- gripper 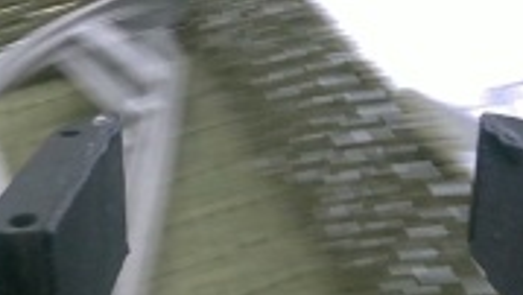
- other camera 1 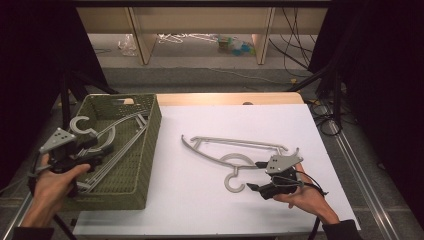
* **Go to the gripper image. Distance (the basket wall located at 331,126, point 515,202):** 16.1 cm
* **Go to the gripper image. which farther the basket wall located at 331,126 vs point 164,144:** Point 164,144
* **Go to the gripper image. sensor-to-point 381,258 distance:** 24.3 cm
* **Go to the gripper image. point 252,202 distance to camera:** 31.8 cm
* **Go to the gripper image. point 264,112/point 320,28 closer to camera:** Point 320,28
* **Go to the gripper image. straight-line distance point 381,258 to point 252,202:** 9.1 cm
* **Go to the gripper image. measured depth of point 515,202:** 9.1 cm
